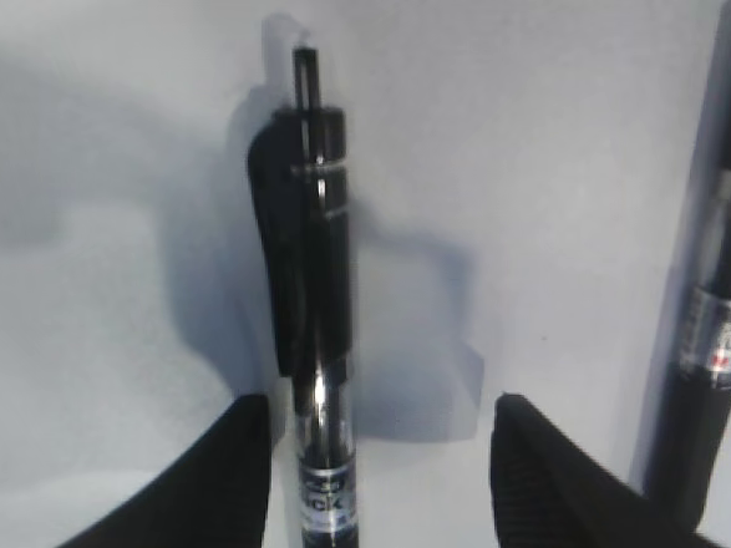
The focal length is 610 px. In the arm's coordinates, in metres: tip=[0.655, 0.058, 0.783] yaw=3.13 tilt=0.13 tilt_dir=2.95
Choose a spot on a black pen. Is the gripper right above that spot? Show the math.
Black pen: pixel (316, 361)
Spot straight below the gripper: (377, 417)
Gap right in the picture ≈ -0.013 m
Gap up in the picture ≈ 0.020 m
Picture right, in the arm's axes = (cos(yaw), sin(yaw)) = (cos(3.13), sin(3.13)) = (-1.000, 0.012)
Picture up, in the arm's axes = (-sin(yaw), cos(yaw)) = (-0.012, -1.000)
Move = gap right × picture right + gap up × picture up = -0.013 × (-1.000, 0.012) + 0.020 × (-0.012, -1.000) = (0.013, -0.020) m
Goal = tip + move = (0.655, 0.058) + (0.013, -0.020) = (0.668, 0.038) m
Distance to move = √(0.013² + (-0.020)²) = 0.024 m
Lined up (within 0.02 m)? 0.024 ≥ 0.02, so no
